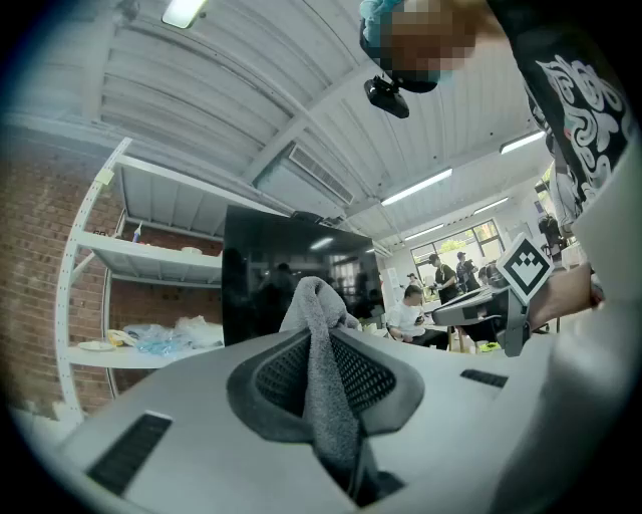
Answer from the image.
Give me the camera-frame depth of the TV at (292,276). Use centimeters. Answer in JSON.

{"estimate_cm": 81.2}

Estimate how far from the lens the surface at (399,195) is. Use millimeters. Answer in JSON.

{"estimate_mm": 2194}

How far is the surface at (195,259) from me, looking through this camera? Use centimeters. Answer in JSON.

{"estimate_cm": 57.3}

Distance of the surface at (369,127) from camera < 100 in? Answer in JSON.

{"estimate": true}

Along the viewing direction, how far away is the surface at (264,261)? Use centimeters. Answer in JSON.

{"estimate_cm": 73.0}

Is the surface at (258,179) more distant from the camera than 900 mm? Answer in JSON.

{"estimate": true}

